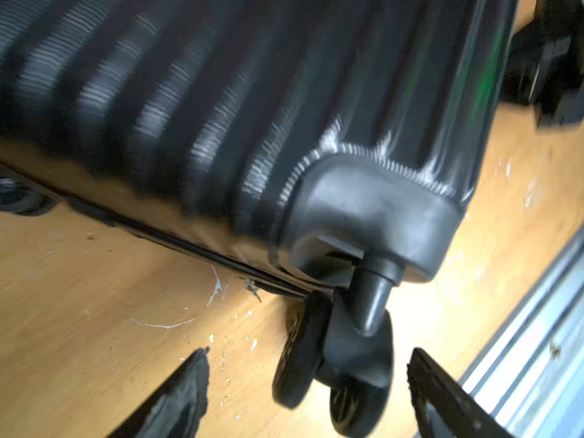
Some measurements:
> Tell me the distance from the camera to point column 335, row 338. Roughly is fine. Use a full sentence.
The distance from the camera to point column 335, row 338 is 9 cm.
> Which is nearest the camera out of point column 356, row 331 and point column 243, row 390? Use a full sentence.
Between point column 356, row 331 and point column 243, row 390, the one more in the foreground is point column 356, row 331.
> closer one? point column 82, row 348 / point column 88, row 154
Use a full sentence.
Of point column 82, row 348 and point column 88, row 154, the camera is closer to point column 88, row 154.
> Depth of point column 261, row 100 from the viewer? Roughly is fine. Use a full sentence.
By my estimate, point column 261, row 100 is 9 cm from the camera.
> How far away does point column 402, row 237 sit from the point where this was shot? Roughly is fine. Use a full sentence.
Relative to the camera, point column 402, row 237 sits at a depth of 9 cm.
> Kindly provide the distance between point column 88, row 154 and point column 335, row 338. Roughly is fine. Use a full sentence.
In the real scene, point column 88, row 154 and point column 335, row 338 are separated by 11 cm, point to point.
